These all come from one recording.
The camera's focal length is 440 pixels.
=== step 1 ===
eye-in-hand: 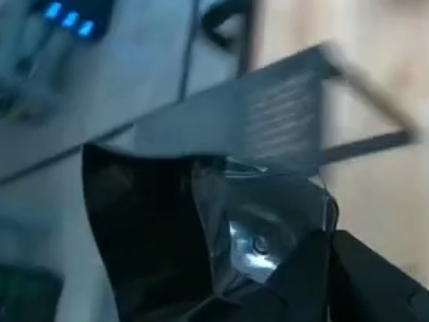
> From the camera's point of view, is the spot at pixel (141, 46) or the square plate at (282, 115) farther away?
the spot at pixel (141, 46)
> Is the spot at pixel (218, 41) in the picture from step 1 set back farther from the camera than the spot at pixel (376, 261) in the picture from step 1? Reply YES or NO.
YES
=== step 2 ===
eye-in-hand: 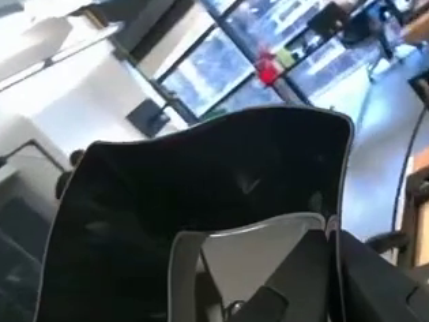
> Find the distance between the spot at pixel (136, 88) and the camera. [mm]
~5270 millimetres
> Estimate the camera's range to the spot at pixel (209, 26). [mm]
~5000 millimetres
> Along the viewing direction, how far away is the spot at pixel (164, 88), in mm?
~5413 millimetres
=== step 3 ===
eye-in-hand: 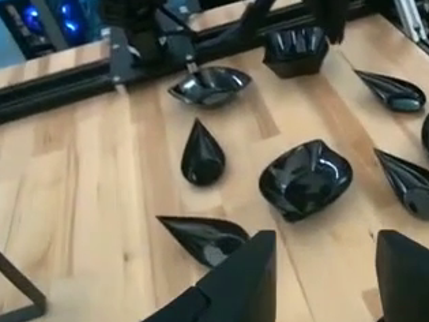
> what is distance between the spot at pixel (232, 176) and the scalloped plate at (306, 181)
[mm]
~101 millimetres
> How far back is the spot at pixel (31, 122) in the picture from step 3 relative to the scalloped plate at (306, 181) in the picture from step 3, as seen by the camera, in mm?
~271 millimetres
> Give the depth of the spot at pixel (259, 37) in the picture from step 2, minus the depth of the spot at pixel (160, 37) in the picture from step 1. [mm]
1933 millimetres
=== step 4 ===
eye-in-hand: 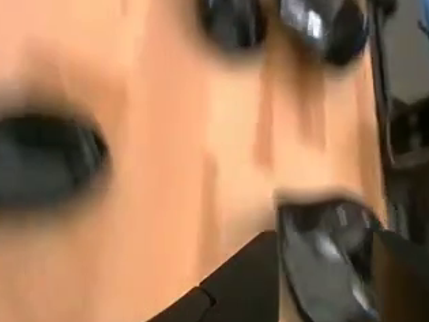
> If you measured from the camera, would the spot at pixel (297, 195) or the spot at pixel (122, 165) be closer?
the spot at pixel (122, 165)
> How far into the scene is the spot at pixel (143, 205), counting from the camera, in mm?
~211 millimetres
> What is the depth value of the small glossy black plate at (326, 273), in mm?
~216 millimetres
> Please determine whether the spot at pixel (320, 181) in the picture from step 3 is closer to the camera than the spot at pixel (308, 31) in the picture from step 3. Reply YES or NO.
YES
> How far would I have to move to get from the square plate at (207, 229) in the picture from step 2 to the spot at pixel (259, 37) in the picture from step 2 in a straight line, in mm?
~4913 millimetres
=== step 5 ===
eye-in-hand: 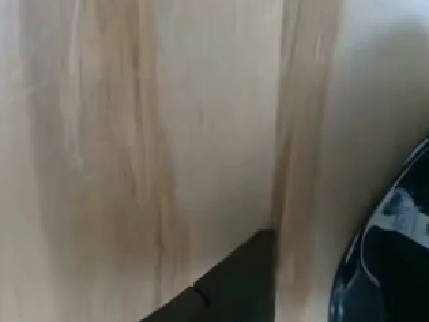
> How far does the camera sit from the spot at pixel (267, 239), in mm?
~99 millimetres
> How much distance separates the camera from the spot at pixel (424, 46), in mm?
~100 millimetres
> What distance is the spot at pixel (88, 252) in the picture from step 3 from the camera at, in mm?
~459 millimetres
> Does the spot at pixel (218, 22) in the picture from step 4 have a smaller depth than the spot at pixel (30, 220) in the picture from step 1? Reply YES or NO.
YES
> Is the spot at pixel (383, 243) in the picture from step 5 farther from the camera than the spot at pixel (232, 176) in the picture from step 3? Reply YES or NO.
NO
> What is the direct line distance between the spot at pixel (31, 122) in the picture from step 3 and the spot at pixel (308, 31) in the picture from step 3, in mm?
~411 millimetres
